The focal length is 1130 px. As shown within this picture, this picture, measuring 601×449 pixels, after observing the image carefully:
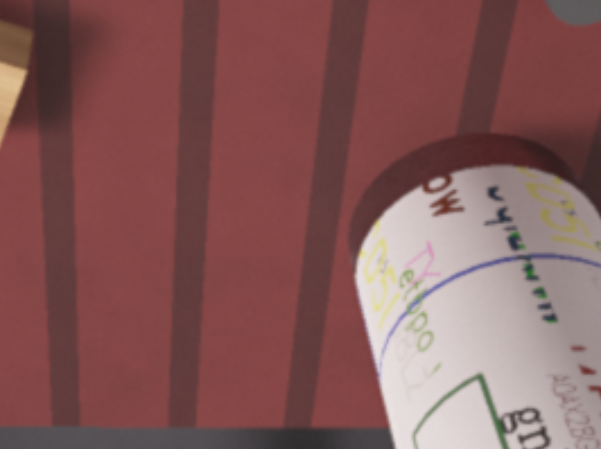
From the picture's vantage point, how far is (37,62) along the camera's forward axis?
10.77 inches

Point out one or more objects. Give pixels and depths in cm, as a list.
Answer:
- bottle (554, 425): 22.8 cm

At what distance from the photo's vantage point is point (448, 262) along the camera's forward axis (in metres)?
0.270

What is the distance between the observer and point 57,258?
31.3 cm

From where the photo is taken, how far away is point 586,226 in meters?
0.282

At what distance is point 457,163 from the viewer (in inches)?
11.57

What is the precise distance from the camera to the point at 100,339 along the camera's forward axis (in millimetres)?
334

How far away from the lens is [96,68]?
27.7 centimetres

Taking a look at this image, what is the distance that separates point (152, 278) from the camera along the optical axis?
0.322 m

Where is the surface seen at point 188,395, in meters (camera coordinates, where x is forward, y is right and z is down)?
(0.352, -0.035, 0.052)
